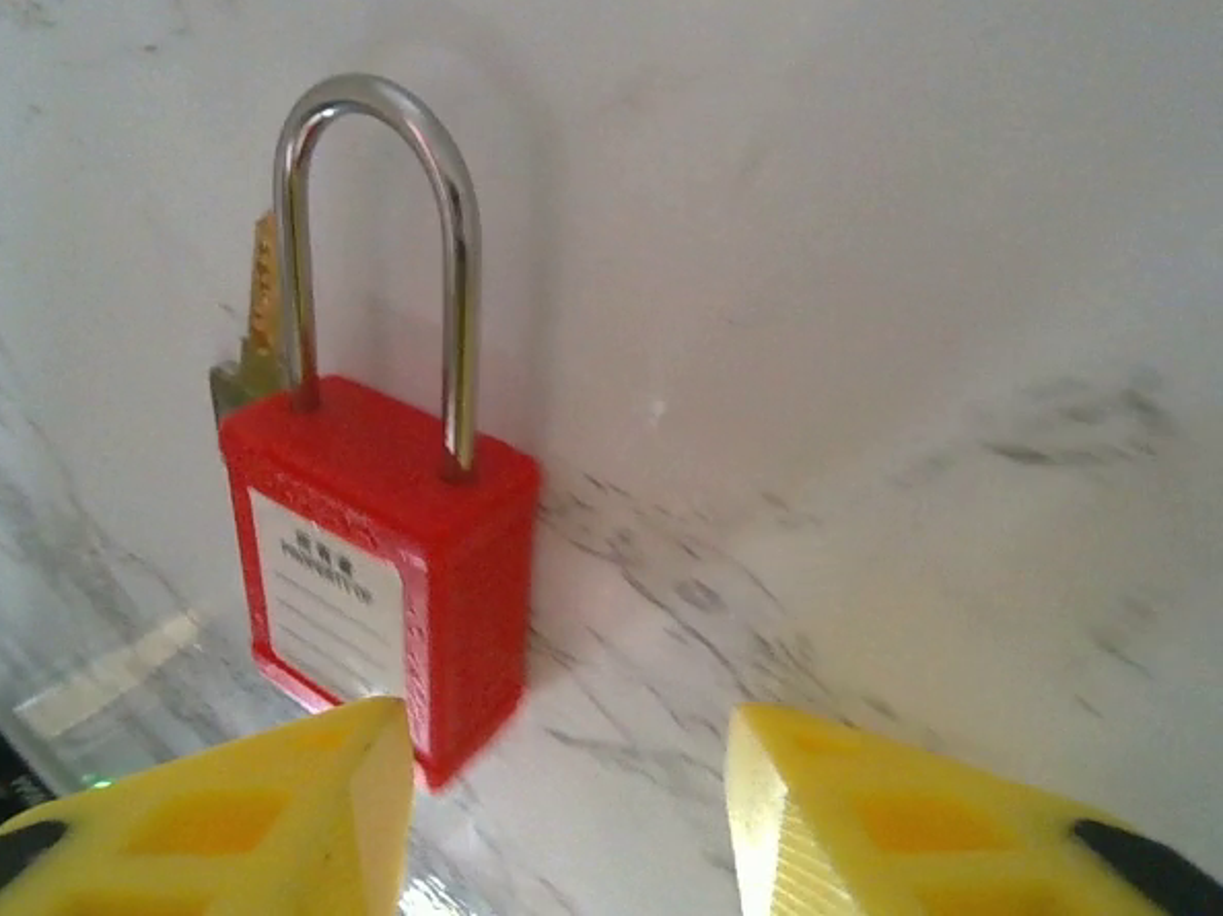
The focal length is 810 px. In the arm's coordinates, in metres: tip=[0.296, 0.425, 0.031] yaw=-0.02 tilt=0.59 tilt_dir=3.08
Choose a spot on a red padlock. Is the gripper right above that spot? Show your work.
Red padlock: at (379, 567)
Spot straight below the gripper: (639, 663)
Offset right in the image ≈ -0.024 m
Offset up in the image ≈ 0.018 m
Image right, in the arm's axes = (cos(yaw), sin(yaw)) = (cos(-0.02), sin(-0.02)) = (1.000, -0.020)
Image up, in the arm's axes = (-sin(yaw), cos(yaw)) = (0.020, 1.000)
Move = offset right × image right + offset up × image up = -0.024 × (1.000, -0.020) + 0.018 × (0.020, 1.000) = (-0.024, 0.018) m
Goal = tip + move = (0.296, 0.425) + (-0.024, 0.018) = (0.272, 0.443) m
Distance to move = √((-0.024)² + 0.018²) = 0.030 m
Lined up (within 0.02 m)? 0.030 ≥ 0.02, so no
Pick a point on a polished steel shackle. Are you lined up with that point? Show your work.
Polished steel shackle: at (371, 217)
Spot straight below the gripper: (639, 663)
Offset right in the image ≈ -0.040 m
Offset up in the image ≈ 0.054 m
Image right, in the arm's axes = (cos(yaw), sin(yaw)) = (cos(-0.02), sin(-0.02)) = (1.000, -0.020)
Image up, in the arm's axes = (-sin(yaw), cos(yaw)) = (0.020, 1.000)
Move = offset right × image right + offset up × image up = -0.040 × (1.000, -0.020) + 0.054 × (0.020, 1.000) = (-0.039, 0.055) m
Goal = tip + move = (0.296, 0.425) + (-0.039, 0.055) = (0.257, 0.480) m
Distance to move = √((-0.039)² + 0.055²) = 0.067 m
Lined up (within 0.02 m)? 0.067 ≥ 0.02, so no
